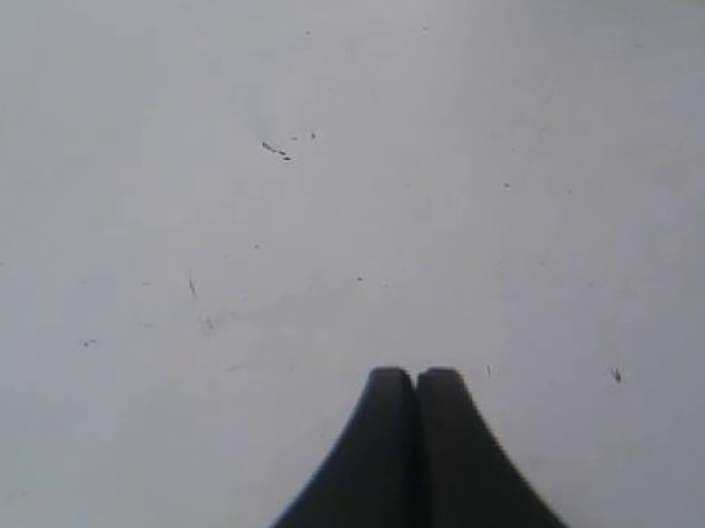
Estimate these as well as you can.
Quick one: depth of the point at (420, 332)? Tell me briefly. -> 23.2 cm or so.
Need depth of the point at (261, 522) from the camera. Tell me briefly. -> About 19.6 cm.
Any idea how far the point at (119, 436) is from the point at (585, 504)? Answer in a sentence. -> I'd say 11.5 cm.
